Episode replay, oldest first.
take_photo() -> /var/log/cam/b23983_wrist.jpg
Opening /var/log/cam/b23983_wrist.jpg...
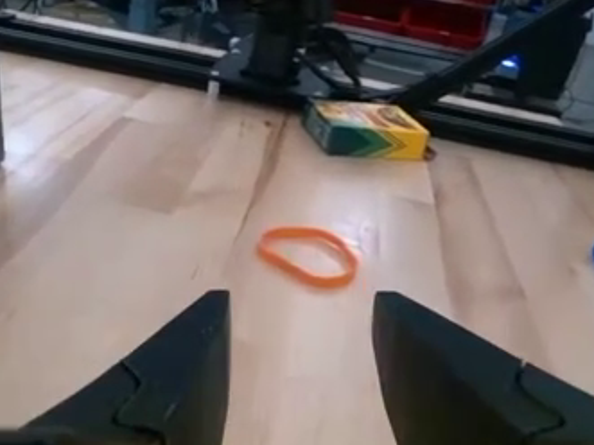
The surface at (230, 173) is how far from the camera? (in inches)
17.6 in

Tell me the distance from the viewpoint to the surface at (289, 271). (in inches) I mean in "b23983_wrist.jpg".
13.6 in

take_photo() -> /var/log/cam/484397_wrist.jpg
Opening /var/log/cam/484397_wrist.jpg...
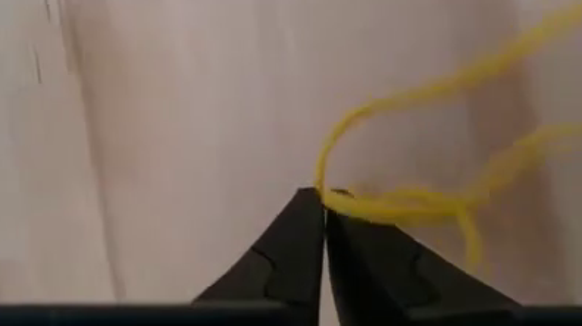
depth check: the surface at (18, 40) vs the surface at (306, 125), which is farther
the surface at (18, 40)

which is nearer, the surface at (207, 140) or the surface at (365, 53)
the surface at (365, 53)

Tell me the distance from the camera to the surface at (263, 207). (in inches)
5.4 in

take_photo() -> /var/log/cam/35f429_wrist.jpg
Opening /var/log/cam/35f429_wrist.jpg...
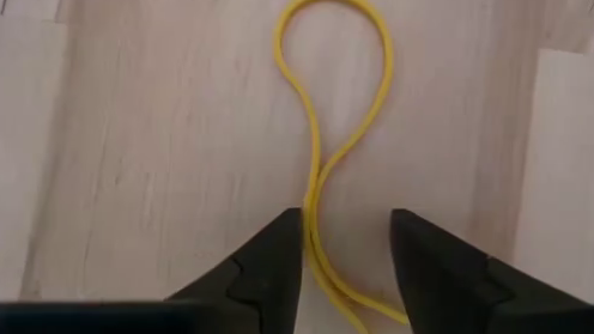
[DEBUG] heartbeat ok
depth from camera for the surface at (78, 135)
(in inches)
4.5 in

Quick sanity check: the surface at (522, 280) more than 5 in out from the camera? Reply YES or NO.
NO

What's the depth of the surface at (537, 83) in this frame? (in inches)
4.2 in

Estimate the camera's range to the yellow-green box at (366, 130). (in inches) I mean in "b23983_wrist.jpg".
20.4 in

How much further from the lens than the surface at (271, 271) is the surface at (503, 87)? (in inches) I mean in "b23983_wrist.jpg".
129.2 in

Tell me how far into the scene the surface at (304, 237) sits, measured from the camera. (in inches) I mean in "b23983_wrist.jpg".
15.1 in

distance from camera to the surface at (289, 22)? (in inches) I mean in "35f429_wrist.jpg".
4.4 in

